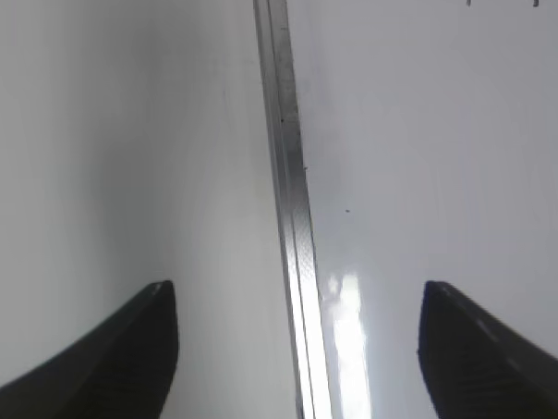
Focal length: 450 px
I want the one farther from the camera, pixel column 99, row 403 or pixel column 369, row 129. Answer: Pixel column 369, row 129.
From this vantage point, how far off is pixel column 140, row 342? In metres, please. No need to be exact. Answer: About 0.10 m.
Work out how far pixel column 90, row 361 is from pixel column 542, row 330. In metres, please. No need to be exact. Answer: About 0.28 m.
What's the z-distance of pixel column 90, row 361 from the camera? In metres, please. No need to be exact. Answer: About 0.08 m.
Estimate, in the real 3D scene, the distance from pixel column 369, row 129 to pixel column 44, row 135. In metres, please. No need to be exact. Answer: About 0.20 m.
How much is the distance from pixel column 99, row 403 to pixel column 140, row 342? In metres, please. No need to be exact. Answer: About 0.02 m.
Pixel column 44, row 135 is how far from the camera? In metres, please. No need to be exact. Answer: About 0.27 m.
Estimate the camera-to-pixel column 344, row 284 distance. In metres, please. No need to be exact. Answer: About 0.28 m.
